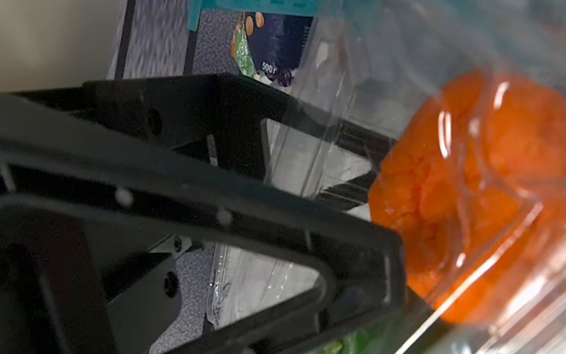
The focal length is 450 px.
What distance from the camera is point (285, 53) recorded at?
16.99 inches

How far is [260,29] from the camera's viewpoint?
44.7 cm

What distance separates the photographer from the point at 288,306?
0.09 meters

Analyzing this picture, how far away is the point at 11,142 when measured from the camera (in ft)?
0.26

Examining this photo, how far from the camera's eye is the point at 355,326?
9.0 centimetres
